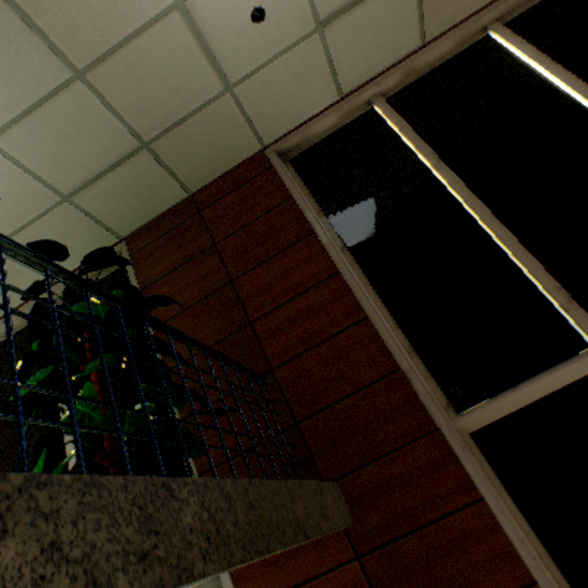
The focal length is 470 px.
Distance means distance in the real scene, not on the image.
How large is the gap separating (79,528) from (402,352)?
128 inches

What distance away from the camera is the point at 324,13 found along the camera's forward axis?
4115 millimetres

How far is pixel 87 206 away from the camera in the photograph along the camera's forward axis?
4.69 meters

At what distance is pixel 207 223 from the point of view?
5.09 m

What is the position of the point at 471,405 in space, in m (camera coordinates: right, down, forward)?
(1.33, 0.83, 4.00)

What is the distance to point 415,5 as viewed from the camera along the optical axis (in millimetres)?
4519

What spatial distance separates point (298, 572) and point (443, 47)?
16.7ft

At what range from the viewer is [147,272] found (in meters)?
5.11

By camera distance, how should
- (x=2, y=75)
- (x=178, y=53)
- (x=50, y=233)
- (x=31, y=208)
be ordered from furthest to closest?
(x=50, y=233), (x=31, y=208), (x=178, y=53), (x=2, y=75)

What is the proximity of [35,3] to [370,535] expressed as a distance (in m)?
4.54

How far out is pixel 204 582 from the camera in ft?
12.9

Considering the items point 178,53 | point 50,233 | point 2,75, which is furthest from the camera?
point 50,233

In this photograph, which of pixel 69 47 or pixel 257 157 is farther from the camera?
pixel 257 157

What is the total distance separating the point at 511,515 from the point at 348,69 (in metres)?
4.11

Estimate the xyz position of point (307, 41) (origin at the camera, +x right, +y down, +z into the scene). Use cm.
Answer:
(11, -241, 427)

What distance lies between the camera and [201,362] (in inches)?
180

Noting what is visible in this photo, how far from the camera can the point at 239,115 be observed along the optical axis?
4.63 meters

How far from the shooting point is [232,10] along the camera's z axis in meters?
3.67

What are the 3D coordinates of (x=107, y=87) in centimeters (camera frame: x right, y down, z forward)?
(-161, -179, 369)

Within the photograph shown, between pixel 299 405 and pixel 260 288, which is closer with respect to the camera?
pixel 299 405

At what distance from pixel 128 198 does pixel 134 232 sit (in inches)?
23.2

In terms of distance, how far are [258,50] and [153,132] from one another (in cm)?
127

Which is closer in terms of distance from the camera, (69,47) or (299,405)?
(69,47)
